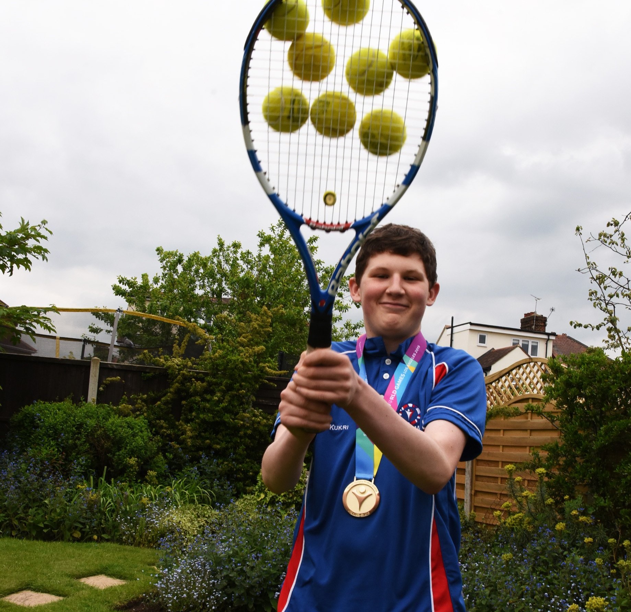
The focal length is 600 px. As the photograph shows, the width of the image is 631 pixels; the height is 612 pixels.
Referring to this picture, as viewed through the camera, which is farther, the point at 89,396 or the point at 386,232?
the point at 89,396

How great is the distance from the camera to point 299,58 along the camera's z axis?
1841 mm

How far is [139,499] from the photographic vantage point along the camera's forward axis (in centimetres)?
799

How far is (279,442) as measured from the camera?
6.03 feet

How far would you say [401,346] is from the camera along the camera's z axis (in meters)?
2.02

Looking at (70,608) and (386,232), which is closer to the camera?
(386,232)

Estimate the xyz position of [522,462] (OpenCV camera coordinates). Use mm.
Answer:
(2381, 1797, 6938)

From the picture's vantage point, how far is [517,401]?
8.16m

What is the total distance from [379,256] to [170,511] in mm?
6516

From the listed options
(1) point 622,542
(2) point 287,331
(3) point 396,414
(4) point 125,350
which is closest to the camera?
(3) point 396,414

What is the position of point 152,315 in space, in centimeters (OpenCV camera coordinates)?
(-358, 22, 1324)

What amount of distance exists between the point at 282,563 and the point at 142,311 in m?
22.8

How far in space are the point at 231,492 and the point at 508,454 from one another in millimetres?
4104

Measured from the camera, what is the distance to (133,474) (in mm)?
8680

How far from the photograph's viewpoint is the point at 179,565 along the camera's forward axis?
5.59 metres

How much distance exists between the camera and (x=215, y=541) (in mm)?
5805

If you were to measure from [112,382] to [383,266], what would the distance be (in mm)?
9221

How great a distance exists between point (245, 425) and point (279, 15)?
882cm

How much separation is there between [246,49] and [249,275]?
23347 millimetres

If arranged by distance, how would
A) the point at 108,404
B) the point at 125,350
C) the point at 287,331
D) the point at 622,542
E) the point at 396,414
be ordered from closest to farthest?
the point at 396,414
the point at 622,542
the point at 108,404
the point at 125,350
the point at 287,331

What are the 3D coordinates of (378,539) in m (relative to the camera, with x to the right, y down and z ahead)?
(0.18, 0.68, 1.76)

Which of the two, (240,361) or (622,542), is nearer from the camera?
(622,542)

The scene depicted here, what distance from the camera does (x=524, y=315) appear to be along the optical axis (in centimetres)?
4462
